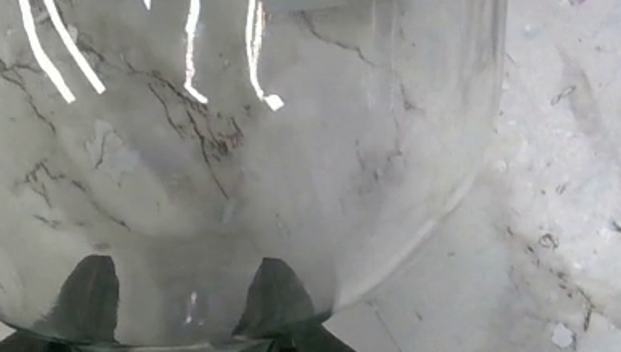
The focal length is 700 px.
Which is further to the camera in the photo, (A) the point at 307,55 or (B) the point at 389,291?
(B) the point at 389,291

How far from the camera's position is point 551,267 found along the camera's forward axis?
16.4 centimetres

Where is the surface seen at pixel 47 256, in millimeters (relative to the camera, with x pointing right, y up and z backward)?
(-59, -18, -149)

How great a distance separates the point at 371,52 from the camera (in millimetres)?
142

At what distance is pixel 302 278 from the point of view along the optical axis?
15.5 centimetres

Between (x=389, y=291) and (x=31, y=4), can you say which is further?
(x=389, y=291)

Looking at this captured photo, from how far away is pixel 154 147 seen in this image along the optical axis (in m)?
0.143

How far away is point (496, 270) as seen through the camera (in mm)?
165

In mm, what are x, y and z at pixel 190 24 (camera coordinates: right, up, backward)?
(-24, 30, -137)

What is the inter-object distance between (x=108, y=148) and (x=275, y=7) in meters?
0.045

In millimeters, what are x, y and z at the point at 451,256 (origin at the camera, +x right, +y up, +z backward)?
(31, -18, -164)

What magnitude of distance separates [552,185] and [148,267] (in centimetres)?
9.0

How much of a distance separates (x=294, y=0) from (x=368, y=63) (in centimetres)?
1.9

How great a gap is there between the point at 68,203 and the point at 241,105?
4.3 centimetres

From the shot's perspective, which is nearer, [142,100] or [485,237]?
[142,100]

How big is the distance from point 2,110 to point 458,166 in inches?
3.88

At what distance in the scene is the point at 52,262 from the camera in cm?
14.9

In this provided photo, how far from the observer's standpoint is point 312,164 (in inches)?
5.76

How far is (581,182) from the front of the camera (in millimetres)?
161

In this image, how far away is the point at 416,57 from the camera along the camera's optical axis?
0.144 metres

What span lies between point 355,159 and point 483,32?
0.036 metres
